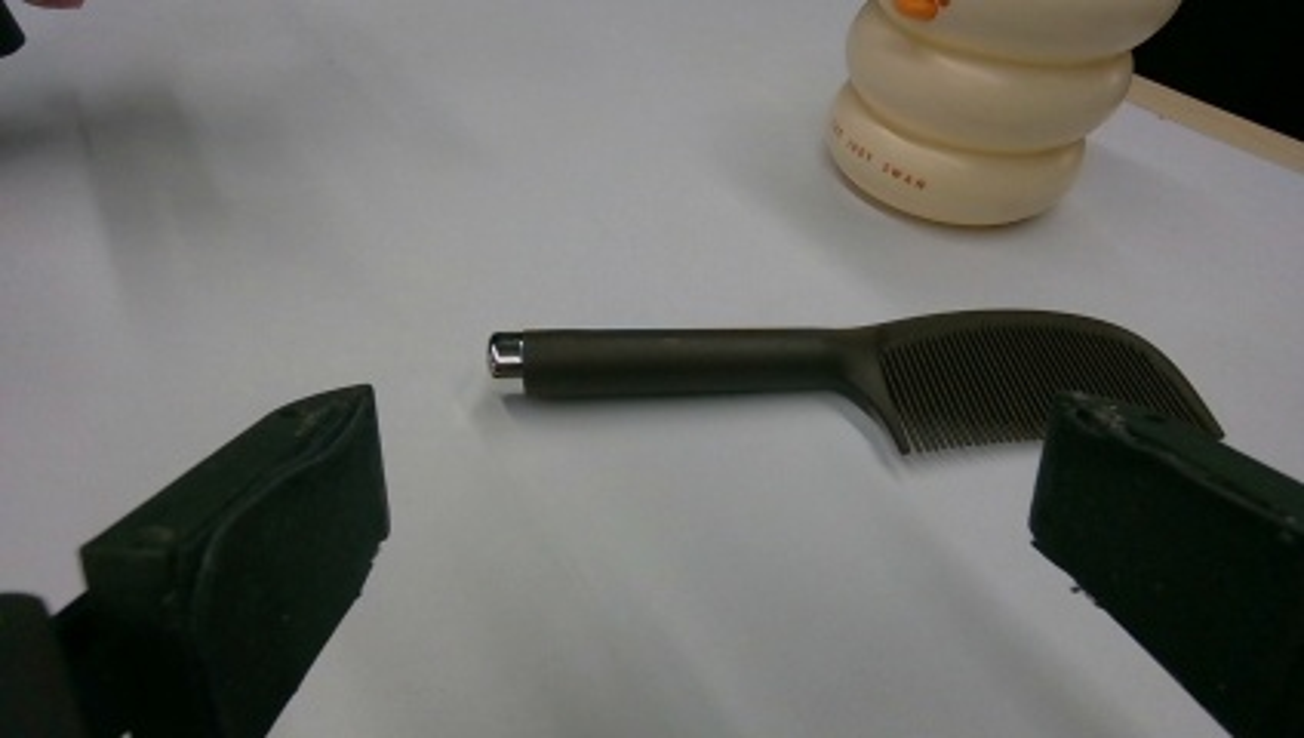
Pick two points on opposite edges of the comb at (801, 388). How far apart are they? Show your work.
Actual size ≈ 19.6 cm
Edges: (553, 399), (1180, 372)
Apparent size = sqrt((1180 - 553)^2 + (399 - 372)^2) = 628 px
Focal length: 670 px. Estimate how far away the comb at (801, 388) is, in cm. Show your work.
Depth = focal length * actual size / apparent size = 670 * 19.6 / 628 = 20.9 cm
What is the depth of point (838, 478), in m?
0.186
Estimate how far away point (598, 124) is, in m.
0.312
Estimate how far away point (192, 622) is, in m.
0.053
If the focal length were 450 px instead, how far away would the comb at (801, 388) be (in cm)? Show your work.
Depth = focal length * actual size / apparent size = 450 * 19.6 / 628 = 14.0 cm
